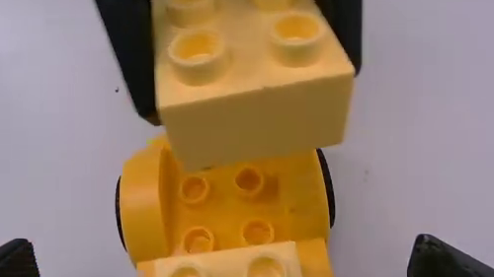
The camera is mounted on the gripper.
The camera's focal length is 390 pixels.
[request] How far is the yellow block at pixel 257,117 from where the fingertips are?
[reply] Distance is 46mm.
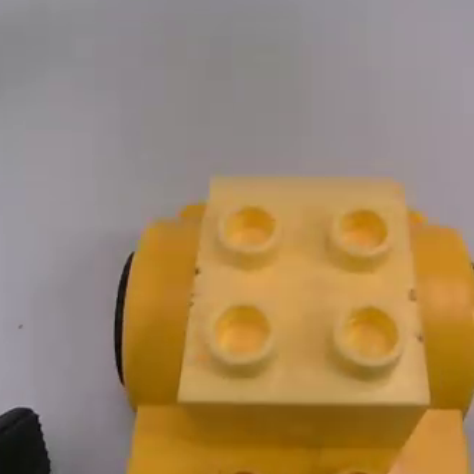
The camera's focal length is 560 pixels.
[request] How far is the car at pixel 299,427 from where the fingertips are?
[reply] Distance is 19mm.
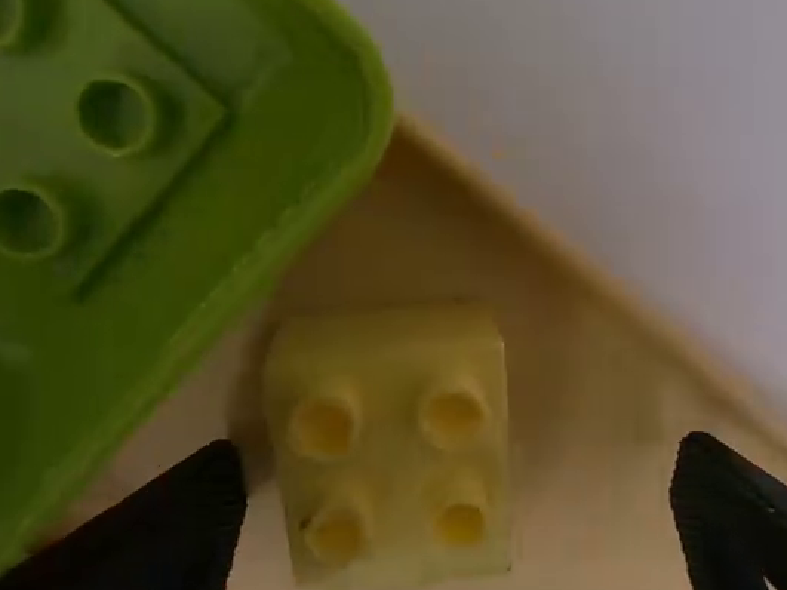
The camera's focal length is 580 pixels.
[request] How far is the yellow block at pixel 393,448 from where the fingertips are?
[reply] Distance is 19mm.
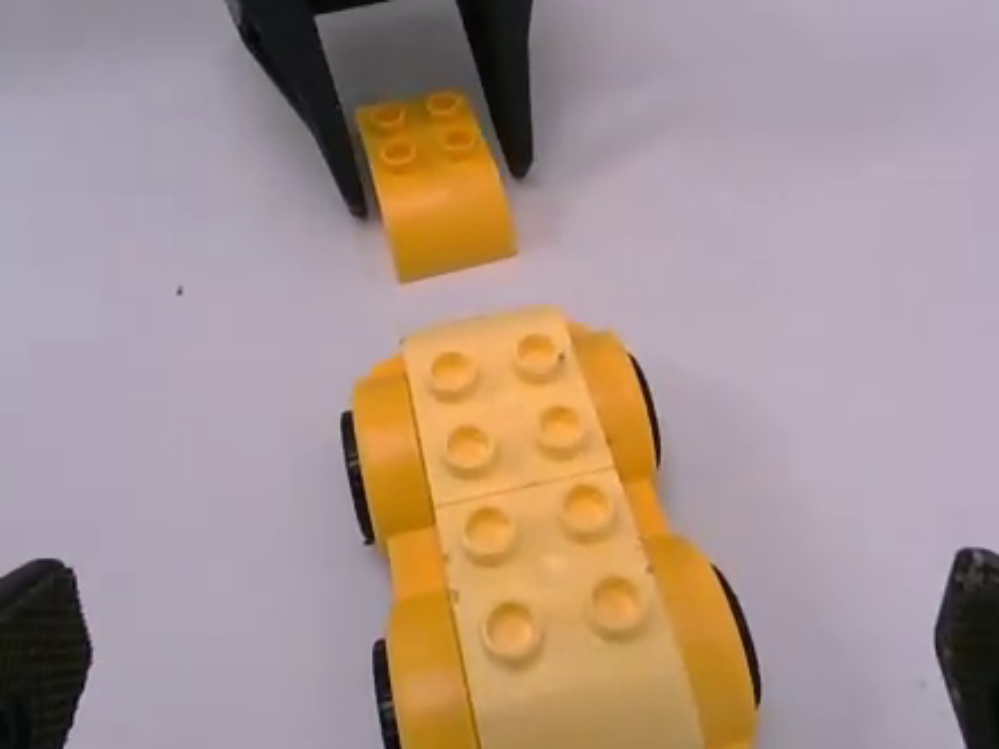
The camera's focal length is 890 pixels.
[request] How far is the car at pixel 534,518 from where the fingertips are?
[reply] Distance is 51mm.
